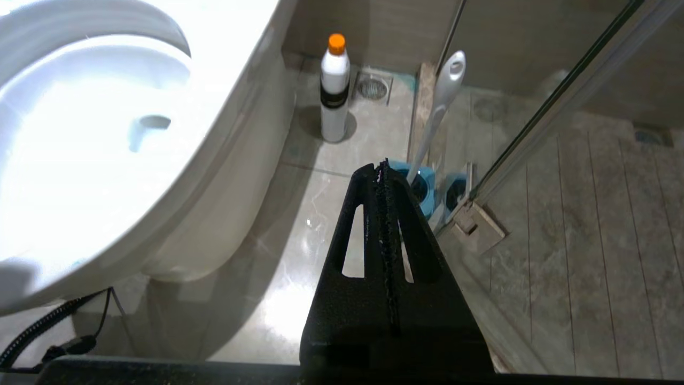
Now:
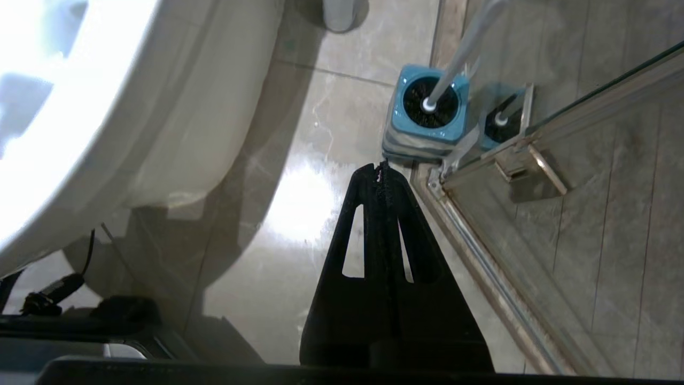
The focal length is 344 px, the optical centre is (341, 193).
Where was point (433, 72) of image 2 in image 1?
[408, 166]
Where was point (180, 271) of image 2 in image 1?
[182, 344]
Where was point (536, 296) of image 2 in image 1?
[517, 360]
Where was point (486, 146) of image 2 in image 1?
[447, 213]
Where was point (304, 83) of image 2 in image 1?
[305, 179]
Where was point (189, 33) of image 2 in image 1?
[234, 129]
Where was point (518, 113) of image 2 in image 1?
[464, 184]
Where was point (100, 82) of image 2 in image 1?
[179, 152]
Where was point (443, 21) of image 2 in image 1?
[414, 134]
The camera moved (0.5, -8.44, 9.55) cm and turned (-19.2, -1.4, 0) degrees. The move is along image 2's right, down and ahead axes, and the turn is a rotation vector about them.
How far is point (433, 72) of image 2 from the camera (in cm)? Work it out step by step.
Match in image 1: (408, 166)
Lens distortion: small
Corrected for the turn = (408, 166) rotated by (19.2, 1.4, 0) degrees = (423, 42)
Parallax in y = 42 - 72 = -30 px
Pixels from centre = 42 - 193 = -151 px
Depth = (focal length × move down - pixels from centre × move ahead) / parallax = (344 × (-8.44) - (-151) × 9.55) / (-30) = (-2903.36 - (-1442.05)) / (-30) = -1461.31 / (-30) = 48.7 cm
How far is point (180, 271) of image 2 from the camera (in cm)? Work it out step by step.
Match in image 1: (182, 344)
Lens distortion: small
Corrected for the turn = (182, 344) rotated by (19.2, 1.4, 0) degrees = (204, 219)
Parallax in y = 219 - 271 = -52 px
Pixels from centre = 219 - 193 = 26 px
Depth = (focal length × move down - pixels from centre × move ahead) / parallax = (344 × (-8.44) - 26 × 9.55) / (-52) = (-2903.36 - 248.3) / (-52) = -3151.66 / (-52) = 60.6 cm
